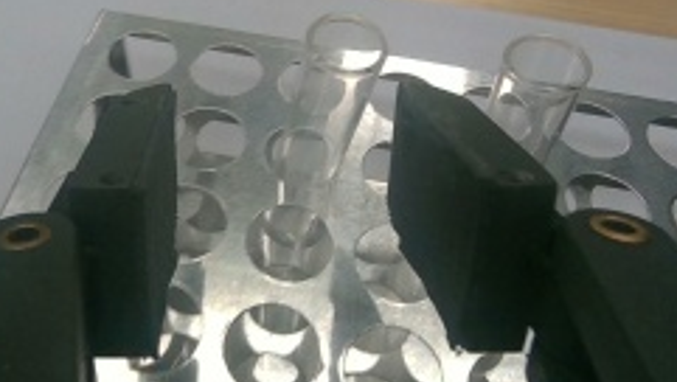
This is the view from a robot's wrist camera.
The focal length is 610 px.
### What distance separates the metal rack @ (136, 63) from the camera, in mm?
153

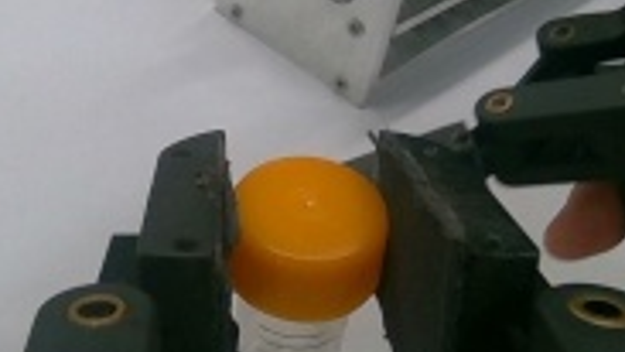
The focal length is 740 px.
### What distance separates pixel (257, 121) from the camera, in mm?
330

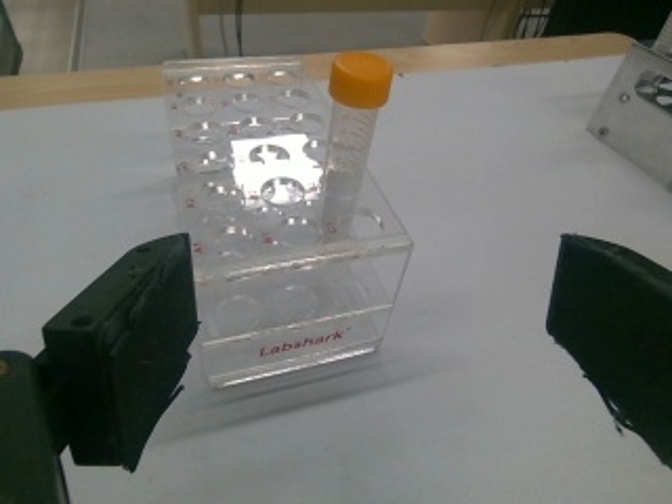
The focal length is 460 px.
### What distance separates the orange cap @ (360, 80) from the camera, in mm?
146

